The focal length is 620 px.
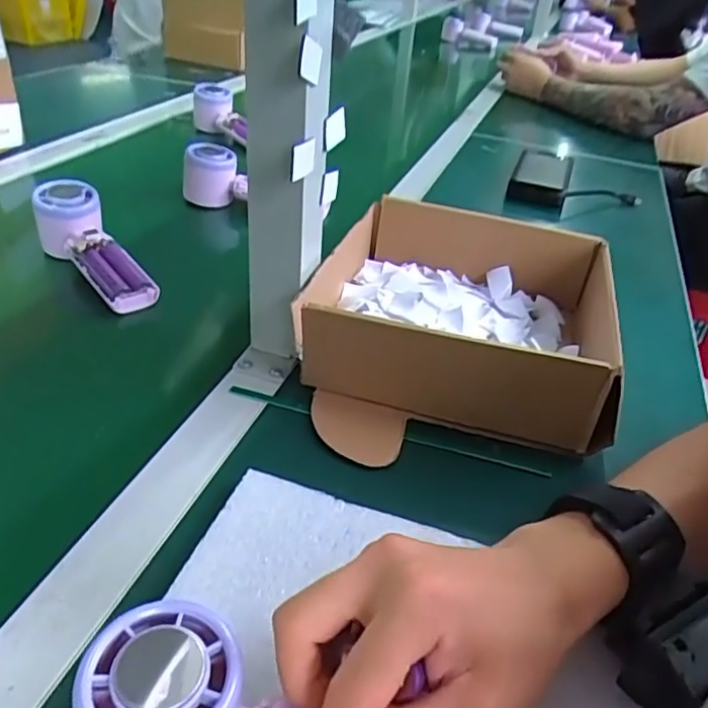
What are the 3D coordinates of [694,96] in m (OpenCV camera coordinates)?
(0.586, -0.443, 1.070)

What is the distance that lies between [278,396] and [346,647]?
22.6 cm

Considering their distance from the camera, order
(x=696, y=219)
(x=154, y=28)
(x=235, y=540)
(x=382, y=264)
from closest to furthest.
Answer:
1. (x=235, y=540)
2. (x=382, y=264)
3. (x=696, y=219)
4. (x=154, y=28)

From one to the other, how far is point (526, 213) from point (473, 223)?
0.26 metres

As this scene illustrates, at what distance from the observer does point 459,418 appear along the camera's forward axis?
418mm

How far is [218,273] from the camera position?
75.8 centimetres

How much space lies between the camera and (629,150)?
100.0 centimetres

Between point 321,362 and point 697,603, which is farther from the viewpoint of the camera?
point 321,362

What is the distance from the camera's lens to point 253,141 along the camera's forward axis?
39.0cm

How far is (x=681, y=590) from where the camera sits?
28.0 centimetres

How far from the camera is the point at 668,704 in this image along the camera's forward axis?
0.25 m

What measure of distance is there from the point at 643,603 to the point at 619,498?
0.149 ft

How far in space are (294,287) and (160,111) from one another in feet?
2.07

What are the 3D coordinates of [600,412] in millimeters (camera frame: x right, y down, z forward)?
(151, 36, 381)

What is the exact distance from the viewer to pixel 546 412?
39.5 cm

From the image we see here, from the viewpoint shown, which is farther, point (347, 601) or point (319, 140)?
point (319, 140)

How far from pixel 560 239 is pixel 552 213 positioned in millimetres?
243

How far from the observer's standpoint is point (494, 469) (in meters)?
0.40

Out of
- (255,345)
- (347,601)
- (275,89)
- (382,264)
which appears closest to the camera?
(347,601)

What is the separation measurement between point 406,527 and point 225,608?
103mm

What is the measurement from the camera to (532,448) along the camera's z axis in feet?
1.36

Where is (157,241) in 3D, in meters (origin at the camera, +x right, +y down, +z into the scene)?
(-0.237, -0.136, 0.747)
